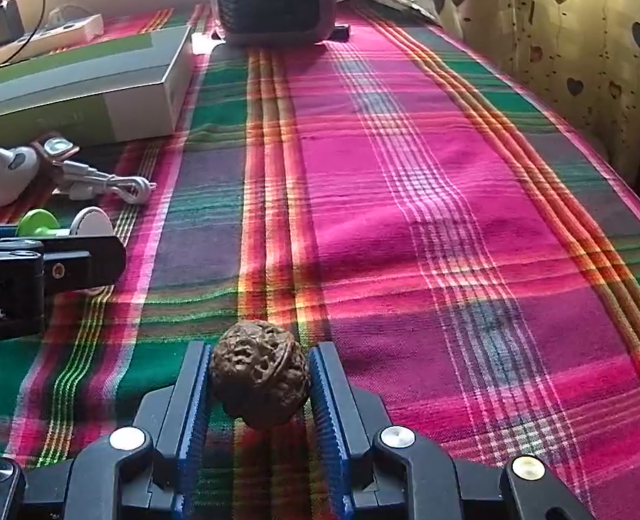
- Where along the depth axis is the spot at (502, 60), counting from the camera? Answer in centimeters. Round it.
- 48 cm
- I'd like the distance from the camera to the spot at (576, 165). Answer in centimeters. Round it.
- 23 cm
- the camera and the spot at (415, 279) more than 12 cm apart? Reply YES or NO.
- YES
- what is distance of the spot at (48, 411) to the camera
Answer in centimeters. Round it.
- 12 cm
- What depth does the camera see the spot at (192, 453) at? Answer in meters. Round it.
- 0.08 m
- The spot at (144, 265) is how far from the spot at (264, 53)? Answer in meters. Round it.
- 0.27 m
